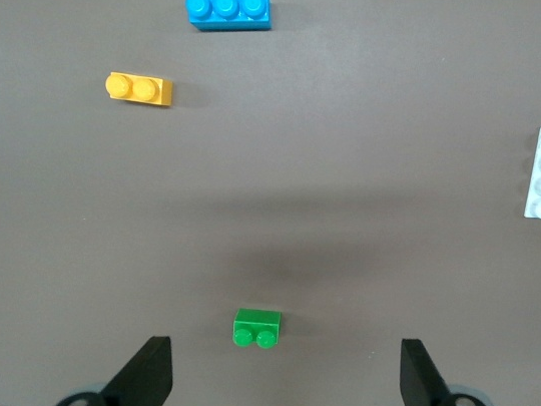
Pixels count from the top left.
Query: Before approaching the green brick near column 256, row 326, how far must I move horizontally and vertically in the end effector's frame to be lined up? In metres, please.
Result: 0.07 metres left, 0.15 metres down.
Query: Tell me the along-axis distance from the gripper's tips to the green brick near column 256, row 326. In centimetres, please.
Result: Approximately 37 centimetres.
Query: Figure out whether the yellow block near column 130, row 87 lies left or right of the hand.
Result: Left.
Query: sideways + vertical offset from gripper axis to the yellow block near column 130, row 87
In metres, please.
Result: 0.21 metres left, 0.17 metres up.
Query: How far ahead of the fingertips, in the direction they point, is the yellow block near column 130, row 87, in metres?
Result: Approximately 0.31 metres.
